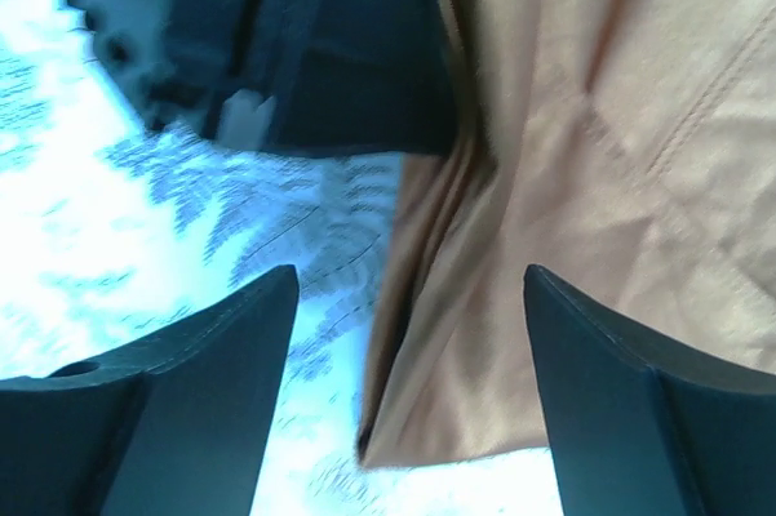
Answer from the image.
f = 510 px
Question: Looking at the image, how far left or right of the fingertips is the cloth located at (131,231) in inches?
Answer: 3.9 inches to the left

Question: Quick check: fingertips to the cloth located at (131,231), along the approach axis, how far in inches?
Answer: approx. 1.1 inches

